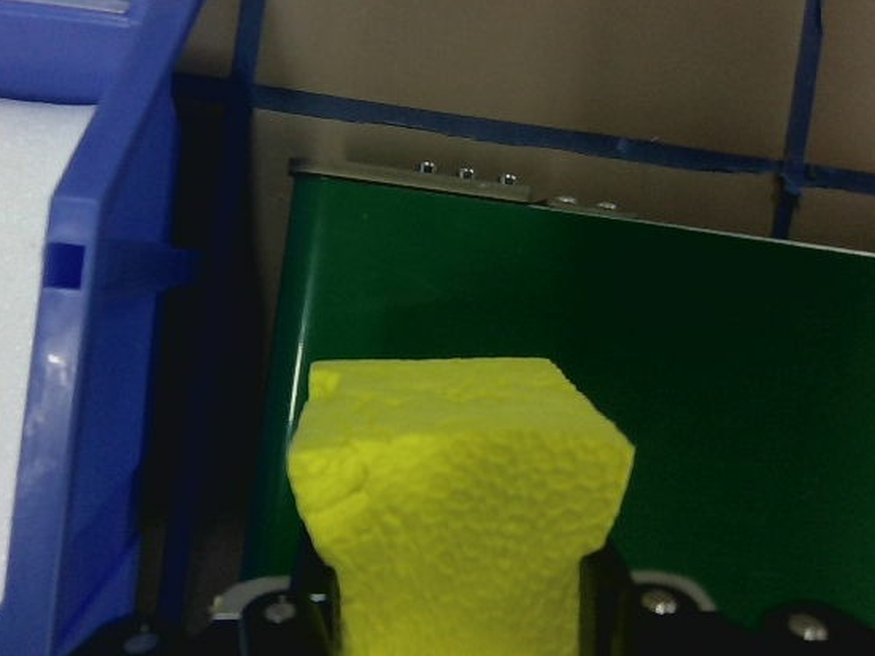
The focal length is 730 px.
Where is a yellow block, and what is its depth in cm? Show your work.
Pixel: (456, 482)
Edges: (299, 507), (618, 507)
Span in the image = 618 - 299 = 319 px
Actual span: about 5.7 cm
Depth = focal length * actual span / span in the image = 730 * 5.7 / 319 = 13.0 cm
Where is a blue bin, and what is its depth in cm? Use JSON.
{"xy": [61, 24], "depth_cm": 23.9}
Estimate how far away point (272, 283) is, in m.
0.31
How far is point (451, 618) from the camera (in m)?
0.13
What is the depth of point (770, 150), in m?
0.32
